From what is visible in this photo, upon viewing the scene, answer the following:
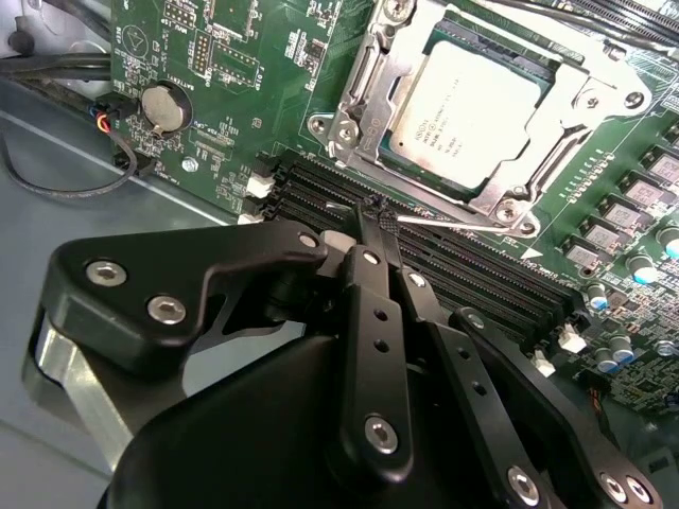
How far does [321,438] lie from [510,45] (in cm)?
13.0

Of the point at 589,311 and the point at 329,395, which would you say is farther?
the point at 589,311

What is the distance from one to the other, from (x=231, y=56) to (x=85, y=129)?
10.3 cm

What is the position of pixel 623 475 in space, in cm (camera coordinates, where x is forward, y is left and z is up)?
(8.1, -5.6, -4.4)

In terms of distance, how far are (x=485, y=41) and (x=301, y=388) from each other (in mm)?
123

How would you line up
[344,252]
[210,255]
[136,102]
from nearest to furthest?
[210,255] → [344,252] → [136,102]

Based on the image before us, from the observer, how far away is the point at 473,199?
162mm

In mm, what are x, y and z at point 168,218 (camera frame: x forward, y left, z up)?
(198, 80, 16)

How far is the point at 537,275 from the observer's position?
17.8cm

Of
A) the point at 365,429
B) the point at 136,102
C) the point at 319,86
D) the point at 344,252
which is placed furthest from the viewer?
the point at 136,102

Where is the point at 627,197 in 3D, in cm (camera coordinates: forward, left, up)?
(14.7, -10.3, 1.9)

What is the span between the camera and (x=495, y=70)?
13.4cm

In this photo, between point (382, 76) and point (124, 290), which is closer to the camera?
point (124, 290)

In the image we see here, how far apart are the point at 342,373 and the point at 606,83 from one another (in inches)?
4.98

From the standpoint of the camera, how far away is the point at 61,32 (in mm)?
200

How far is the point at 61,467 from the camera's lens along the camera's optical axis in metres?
0.117

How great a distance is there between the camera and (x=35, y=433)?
0.394 ft

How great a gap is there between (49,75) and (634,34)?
244 millimetres

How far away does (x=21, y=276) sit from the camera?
0.151m

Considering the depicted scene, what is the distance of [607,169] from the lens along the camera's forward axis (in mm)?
148

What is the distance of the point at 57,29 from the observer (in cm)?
20.0

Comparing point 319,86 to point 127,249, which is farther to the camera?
point 319,86

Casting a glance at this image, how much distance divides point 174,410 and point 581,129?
145mm
